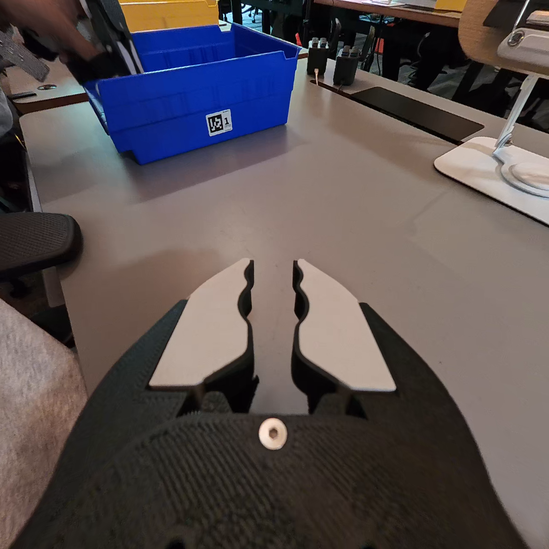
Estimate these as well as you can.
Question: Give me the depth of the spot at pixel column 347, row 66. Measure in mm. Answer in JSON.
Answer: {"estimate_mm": 516}

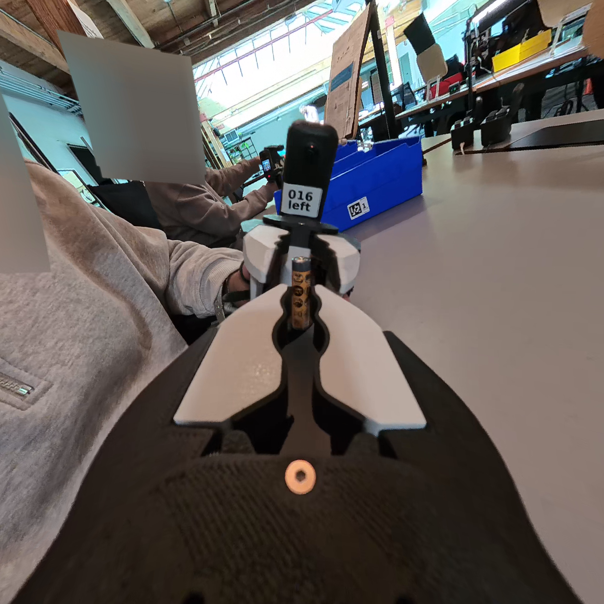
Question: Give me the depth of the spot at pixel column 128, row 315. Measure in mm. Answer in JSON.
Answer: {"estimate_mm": 276}

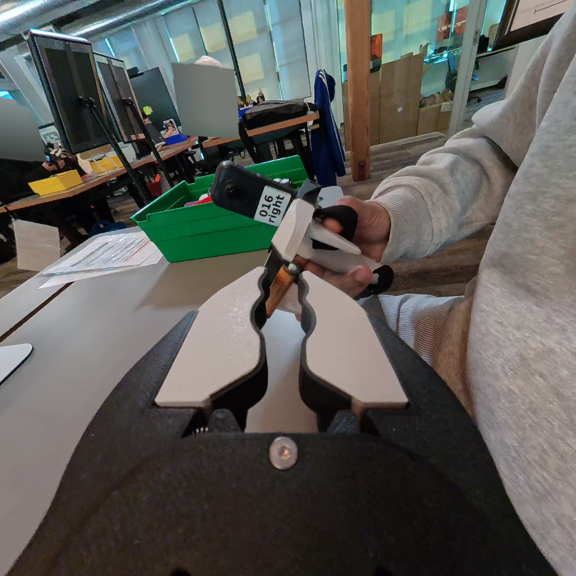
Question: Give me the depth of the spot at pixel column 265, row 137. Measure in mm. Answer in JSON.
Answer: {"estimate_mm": 1536}

